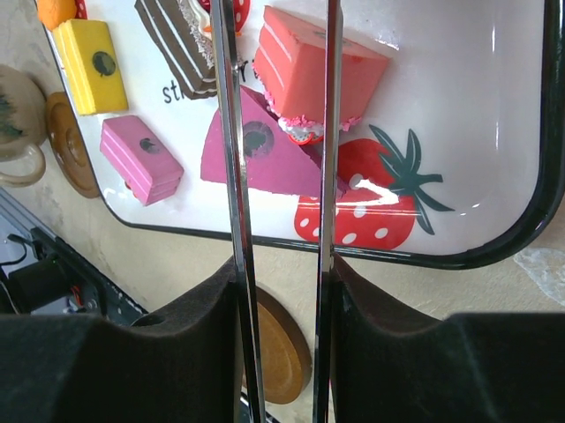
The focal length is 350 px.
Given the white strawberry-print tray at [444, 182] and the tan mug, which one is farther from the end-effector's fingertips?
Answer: tan mug
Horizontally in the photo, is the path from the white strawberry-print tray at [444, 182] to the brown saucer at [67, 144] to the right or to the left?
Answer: left
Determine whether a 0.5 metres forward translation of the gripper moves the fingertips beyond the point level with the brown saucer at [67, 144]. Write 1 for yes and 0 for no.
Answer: 1
